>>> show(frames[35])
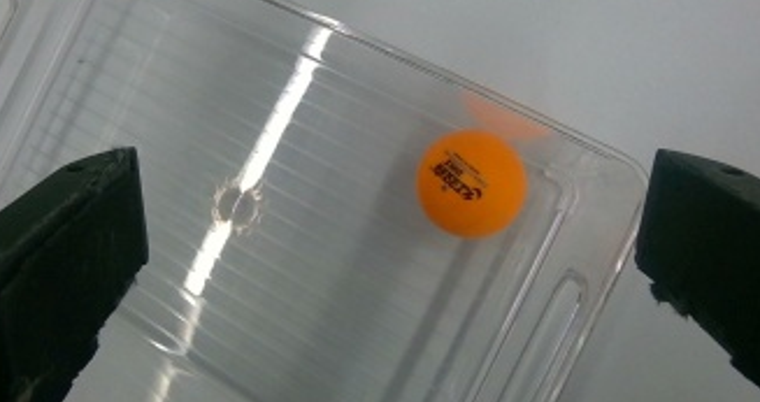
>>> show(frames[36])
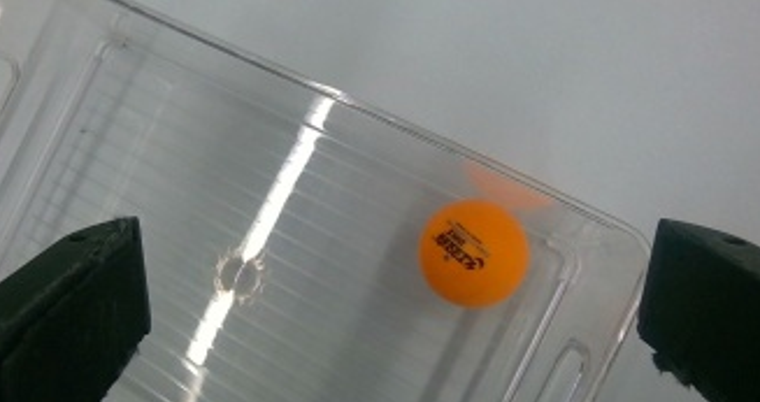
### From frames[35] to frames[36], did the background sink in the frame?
Yes

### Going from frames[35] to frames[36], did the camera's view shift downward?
No

